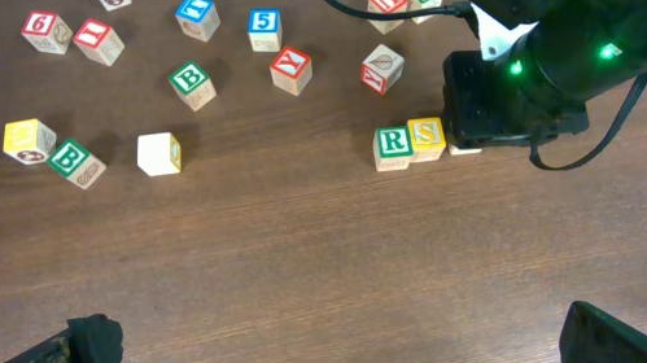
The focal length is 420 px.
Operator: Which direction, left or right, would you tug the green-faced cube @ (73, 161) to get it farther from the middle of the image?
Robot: Left
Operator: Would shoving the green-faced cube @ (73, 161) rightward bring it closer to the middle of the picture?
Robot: Yes
